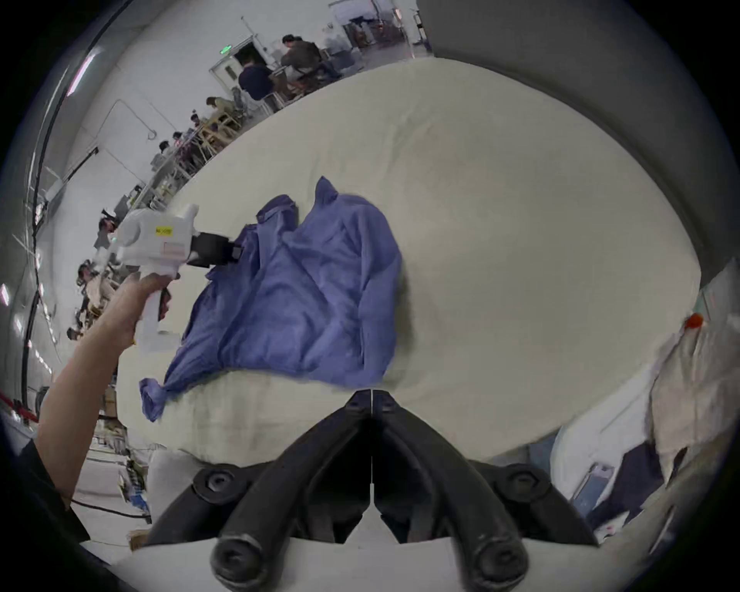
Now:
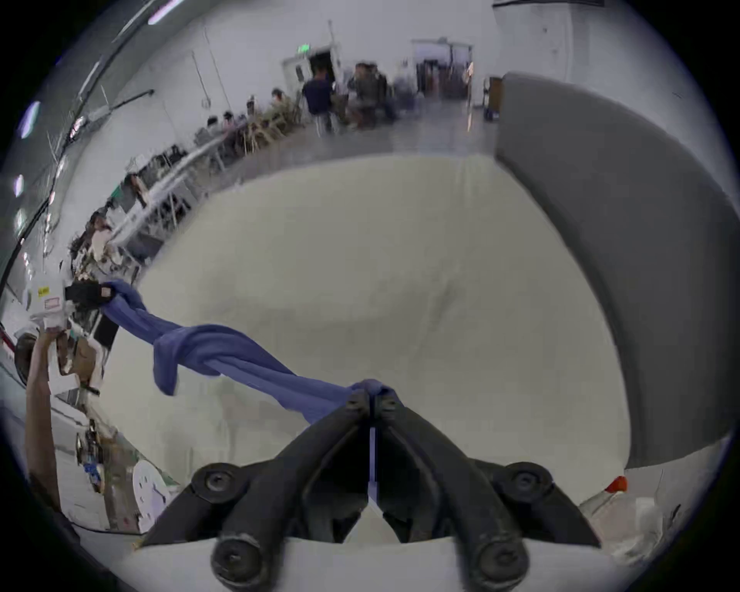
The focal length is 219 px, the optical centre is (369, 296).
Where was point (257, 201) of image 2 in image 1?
[219, 167]
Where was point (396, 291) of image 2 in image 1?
[358, 141]
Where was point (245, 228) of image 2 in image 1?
[211, 186]
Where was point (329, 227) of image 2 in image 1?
[284, 141]
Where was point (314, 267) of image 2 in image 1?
[274, 167]
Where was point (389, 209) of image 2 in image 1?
[338, 107]
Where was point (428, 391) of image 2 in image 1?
[424, 194]
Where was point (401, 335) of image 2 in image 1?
[372, 164]
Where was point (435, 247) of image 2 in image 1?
[390, 108]
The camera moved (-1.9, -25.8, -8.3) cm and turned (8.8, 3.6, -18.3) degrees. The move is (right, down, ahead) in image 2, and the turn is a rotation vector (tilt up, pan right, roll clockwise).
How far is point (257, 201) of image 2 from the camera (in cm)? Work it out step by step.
Match in image 1: (219, 167)
Lens distortion: too large to triangulate
Depth ≈ 96.1 cm
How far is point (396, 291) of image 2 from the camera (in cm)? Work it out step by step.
Match in image 1: (358, 141)
Lens distortion: too large to triangulate
Depth ≈ 53.8 cm
